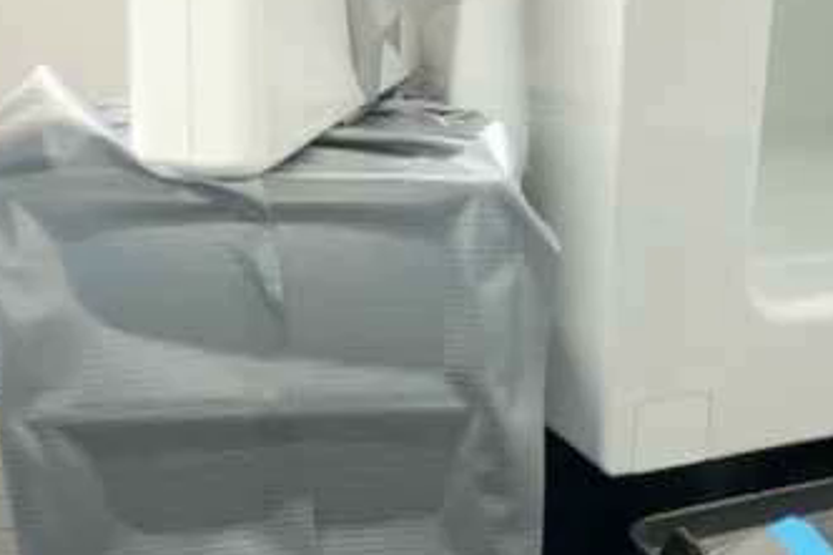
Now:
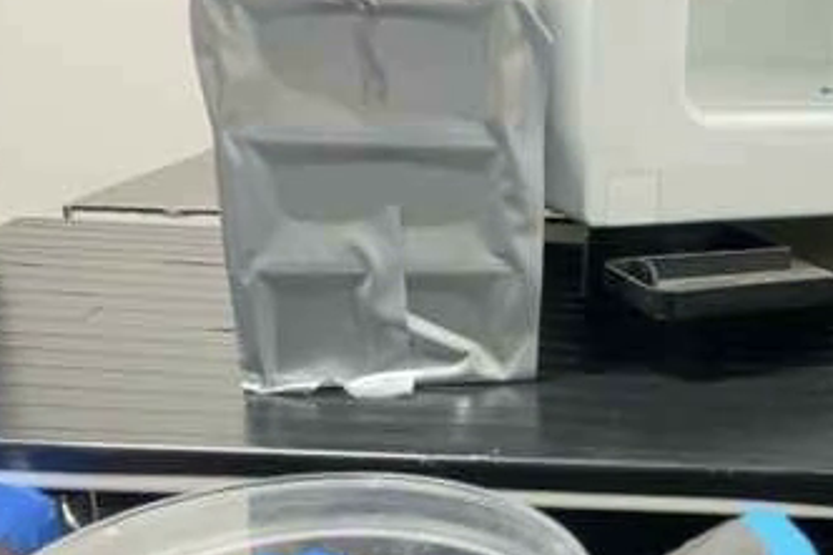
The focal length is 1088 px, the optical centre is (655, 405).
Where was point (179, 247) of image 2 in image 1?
hidden
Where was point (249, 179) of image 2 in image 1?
[58, 481]
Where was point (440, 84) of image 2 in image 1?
[376, 320]
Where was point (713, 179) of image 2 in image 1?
[786, 392]
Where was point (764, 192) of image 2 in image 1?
out of view
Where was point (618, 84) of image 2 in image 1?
[654, 276]
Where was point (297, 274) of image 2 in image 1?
out of view
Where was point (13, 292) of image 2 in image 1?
out of view
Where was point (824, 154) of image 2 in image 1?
out of view
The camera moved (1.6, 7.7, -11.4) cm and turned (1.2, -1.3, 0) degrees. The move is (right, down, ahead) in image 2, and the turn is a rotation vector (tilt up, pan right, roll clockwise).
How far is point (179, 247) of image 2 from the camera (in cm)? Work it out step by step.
In image 1: hidden, so can't triangulate
Estimated depth ≈ 47.4 cm
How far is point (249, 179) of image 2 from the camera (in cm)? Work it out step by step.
In image 1: (58, 481)
Lens distortion: too large to triangulate
Estimated depth ≈ 29.7 cm
